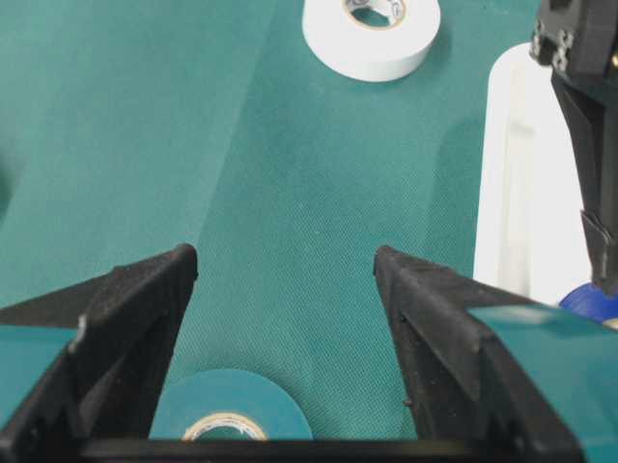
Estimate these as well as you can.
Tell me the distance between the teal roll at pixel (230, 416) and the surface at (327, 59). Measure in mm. Around 199 millimeters, point to point.
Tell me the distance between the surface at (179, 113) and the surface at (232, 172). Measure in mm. Around 45 millimeters, point to point.
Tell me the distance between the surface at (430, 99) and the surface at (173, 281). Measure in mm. Around 252 millimeters, point to point.
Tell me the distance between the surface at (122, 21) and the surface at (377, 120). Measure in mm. Around 151 millimeters, point to point.
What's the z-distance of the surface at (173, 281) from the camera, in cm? Approximately 13.5 centimeters.
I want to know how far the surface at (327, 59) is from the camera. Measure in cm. Approximately 34.5 centimeters.
